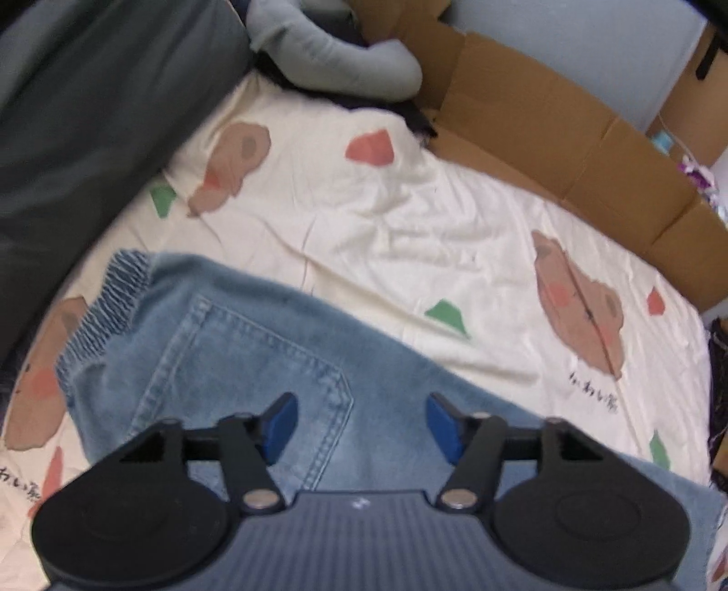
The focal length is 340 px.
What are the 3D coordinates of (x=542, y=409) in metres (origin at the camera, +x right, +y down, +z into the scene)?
(0.195, 0.101, 0.325)

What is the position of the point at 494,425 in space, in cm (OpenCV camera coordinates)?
(3.8, 3.2, 9.1)

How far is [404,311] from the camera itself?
1.112 feet

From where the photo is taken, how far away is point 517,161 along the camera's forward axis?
56.1 cm

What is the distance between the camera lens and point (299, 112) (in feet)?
1.273

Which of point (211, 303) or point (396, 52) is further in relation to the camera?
point (396, 52)

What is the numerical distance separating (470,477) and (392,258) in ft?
1.064

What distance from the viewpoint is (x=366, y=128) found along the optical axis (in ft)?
1.303

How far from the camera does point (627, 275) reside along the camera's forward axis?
0.469 m

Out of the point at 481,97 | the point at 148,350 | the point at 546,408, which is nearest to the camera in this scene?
the point at 148,350

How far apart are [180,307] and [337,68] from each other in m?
0.362

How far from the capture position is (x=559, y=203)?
555mm

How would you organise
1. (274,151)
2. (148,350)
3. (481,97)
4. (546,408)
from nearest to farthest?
(148,350), (546,408), (274,151), (481,97)

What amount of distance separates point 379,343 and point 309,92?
395 millimetres

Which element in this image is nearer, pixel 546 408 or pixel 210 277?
pixel 210 277

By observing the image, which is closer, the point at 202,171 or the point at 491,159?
the point at 202,171

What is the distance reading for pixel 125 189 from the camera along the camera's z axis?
31.4 centimetres

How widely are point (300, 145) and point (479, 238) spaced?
0.260 m

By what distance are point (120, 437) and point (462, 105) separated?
28.36 inches

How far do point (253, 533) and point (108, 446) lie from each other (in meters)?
0.259

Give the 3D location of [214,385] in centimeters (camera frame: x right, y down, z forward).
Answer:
(-12.3, 5.5, 25.3)

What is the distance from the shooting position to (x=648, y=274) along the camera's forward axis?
1.585ft

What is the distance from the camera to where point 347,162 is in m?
0.385
